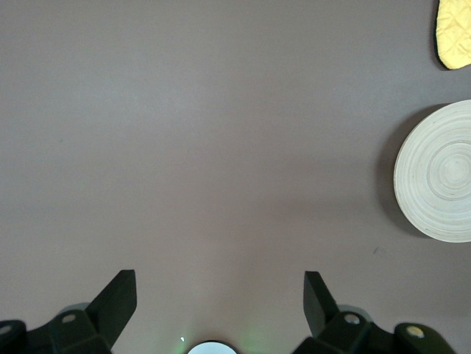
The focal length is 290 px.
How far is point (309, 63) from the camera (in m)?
0.587
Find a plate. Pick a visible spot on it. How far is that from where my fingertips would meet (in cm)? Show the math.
Where the fingertips would meet: at (219, 288), depth ≈ 16.4 cm
Plate: at (432, 169), depth ≈ 60.9 cm
Forward = object depth - fingertip depth = 60.9 - 16.4 = 44.5 cm
Right of the fingertips ≈ 42.9 cm
Down from the fingertips ≈ -8.4 cm
Straight-line distance = √(forward² + right² + down²) = √(44.5² + 42.9² + (-8.4)²) = 62.4 cm
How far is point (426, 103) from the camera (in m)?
0.600
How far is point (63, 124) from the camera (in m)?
0.614
